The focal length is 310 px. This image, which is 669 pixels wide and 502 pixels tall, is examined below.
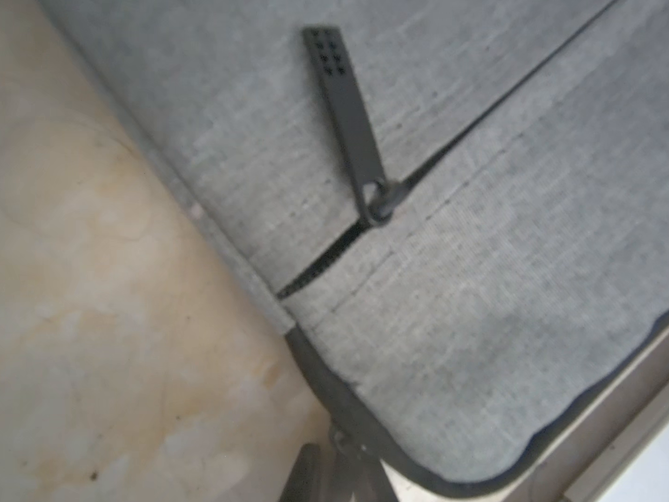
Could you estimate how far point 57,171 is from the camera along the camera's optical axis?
80 mm

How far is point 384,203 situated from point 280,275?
30 mm

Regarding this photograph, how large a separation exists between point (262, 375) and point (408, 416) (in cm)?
4.0

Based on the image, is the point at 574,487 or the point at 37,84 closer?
the point at 37,84

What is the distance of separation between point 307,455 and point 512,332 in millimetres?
63

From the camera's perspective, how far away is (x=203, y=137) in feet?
0.240

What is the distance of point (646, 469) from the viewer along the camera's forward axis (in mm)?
105

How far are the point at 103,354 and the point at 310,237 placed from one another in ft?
0.206

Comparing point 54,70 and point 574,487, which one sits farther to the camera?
point 574,487

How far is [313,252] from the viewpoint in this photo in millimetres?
75

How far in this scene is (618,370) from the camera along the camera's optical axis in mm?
90

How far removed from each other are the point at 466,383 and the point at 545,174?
0.193 feet

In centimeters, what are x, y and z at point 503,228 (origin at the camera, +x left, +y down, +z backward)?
(-4.5, -0.5, -8.6)

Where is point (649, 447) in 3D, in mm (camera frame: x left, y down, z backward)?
(-106, 62, -105)

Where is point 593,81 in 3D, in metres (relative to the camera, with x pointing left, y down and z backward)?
(-0.076, -0.047, -0.098)

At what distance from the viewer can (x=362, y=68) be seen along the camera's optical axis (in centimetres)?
7.9

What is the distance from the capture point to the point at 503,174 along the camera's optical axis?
8.8 centimetres

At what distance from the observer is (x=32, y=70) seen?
8.0 centimetres

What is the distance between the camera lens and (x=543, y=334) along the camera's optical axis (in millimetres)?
86

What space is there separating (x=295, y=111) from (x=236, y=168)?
1.9 centimetres
